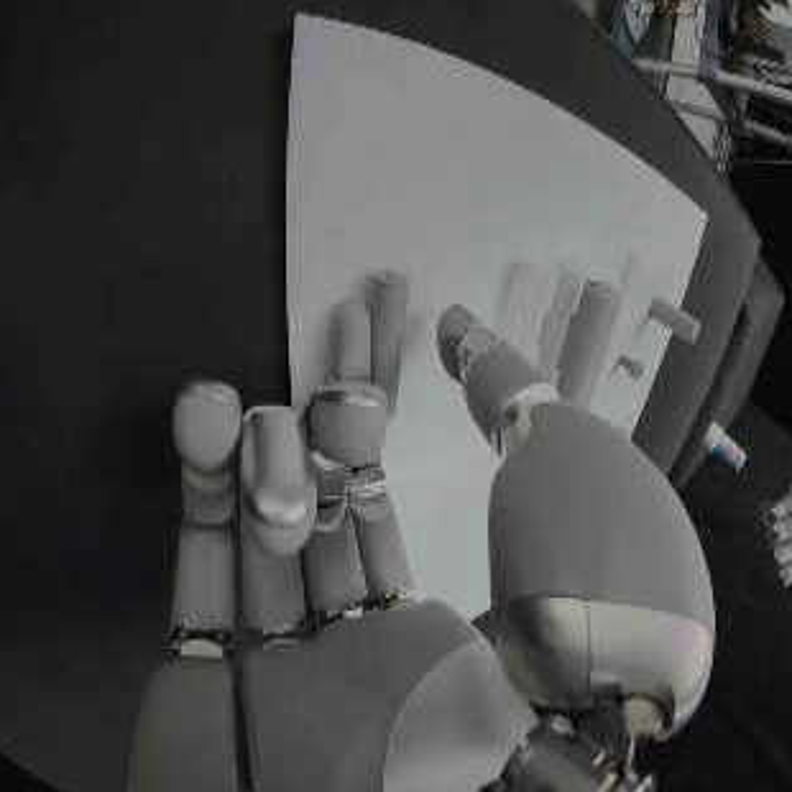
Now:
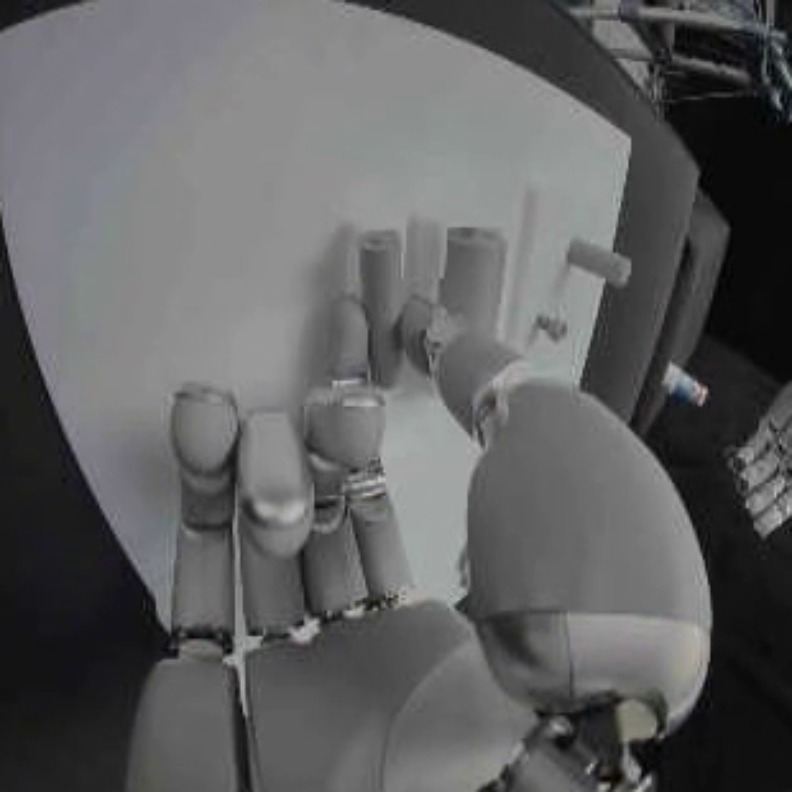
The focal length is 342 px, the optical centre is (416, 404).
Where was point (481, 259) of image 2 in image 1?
[603, 309]
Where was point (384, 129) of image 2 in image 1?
[549, 198]
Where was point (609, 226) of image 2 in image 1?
[680, 289]
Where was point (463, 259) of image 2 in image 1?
[591, 306]
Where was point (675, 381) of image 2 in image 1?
[716, 441]
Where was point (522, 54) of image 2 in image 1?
[638, 148]
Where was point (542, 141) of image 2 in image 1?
[643, 218]
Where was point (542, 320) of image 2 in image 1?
[624, 361]
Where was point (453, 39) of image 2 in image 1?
[598, 135]
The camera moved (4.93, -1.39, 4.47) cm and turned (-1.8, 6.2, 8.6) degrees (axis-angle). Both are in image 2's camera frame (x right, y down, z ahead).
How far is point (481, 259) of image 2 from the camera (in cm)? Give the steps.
In image 1: (603, 309)
Lens distortion: too large to triangulate
Estimated depth ~ 13.0 cm
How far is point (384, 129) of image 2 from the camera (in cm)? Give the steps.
In image 1: (549, 198)
Lens distortion: too large to triangulate
Estimated depth ~ 11.3 cm
